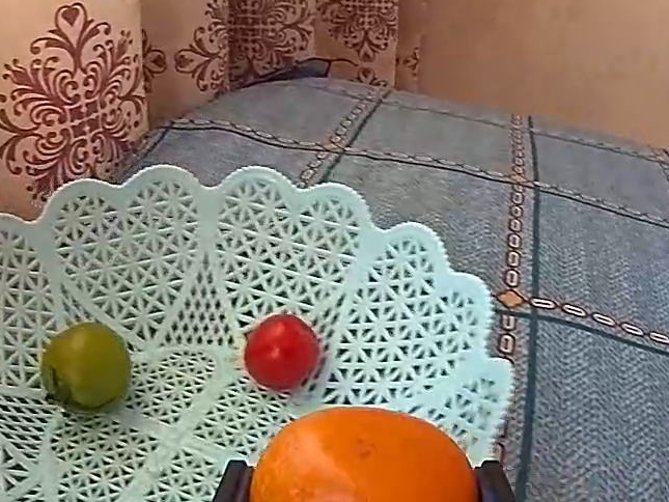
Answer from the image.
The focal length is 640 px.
<question>From which side should air be blown at the green fruit seen at (85, 366) to move it away from the photo's middle, left or right?</question>
<answer>right</answer>
<question>Sweeping your gaze from the left side of the picture, which of the green fruit seen at (85, 366) or the red tomato seen at (281, 352) would you notice later?</question>
<answer>the red tomato</answer>
